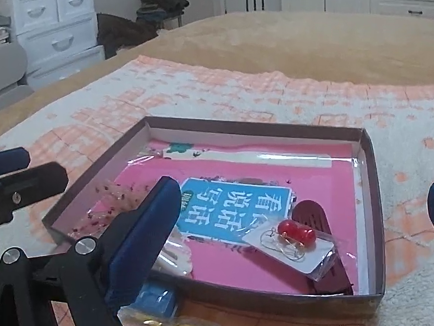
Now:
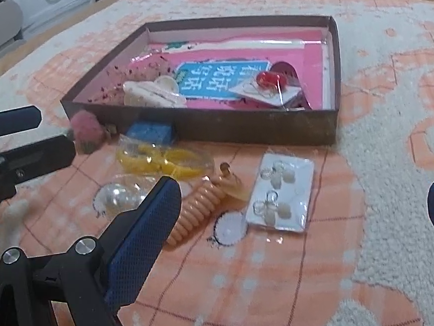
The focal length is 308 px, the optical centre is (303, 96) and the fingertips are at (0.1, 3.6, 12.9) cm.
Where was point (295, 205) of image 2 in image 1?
out of view
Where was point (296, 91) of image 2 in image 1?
[327, 249]
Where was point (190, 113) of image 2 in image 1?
[197, 285]
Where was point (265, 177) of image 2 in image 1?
out of view
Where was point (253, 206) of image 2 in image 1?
out of view
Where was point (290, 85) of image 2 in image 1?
[319, 238]
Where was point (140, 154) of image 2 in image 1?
[136, 323]
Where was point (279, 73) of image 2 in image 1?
[305, 221]
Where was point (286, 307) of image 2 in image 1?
out of view
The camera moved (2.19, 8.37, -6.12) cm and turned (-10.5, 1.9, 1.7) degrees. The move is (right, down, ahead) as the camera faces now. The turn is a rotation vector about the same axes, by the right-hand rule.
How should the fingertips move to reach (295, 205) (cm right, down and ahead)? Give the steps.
In image 1: out of view, so can't triangulate
Estimated depth ≈ 20.1 cm
Right of the camera ≈ -0.6 cm
Down from the camera ≈ 7.4 cm
From the fingertips = (right, down, depth) − fingertips = (-0.6, 7.4, 20.1) − (0.1, 3.6, 12.9) = (-0.7, 3.8, 7.2) cm
If I closed now, would that point be between the fingertips? no
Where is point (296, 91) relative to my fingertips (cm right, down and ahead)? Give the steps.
In image 1: (327, 249)
Lens distortion: too large to triangulate
Estimated depth ≈ 30.1 cm
Right of the camera = (x − centre x) × depth / focal length = (296 − 303) × 30.1 / 308 = -0.7 cm
Down from the camera = (y − centre y) × depth / focal length = (91 − 96) × 30.1 / 308 = -0.5 cm
From the fingertips = (right, down, depth) − fingertips = (-0.7, -0.5, 30.1) − (0.1, 3.6, 12.9) = (-0.8, -4.1, 17.2) cm
If I closed now, would that point be between the fingertips? no
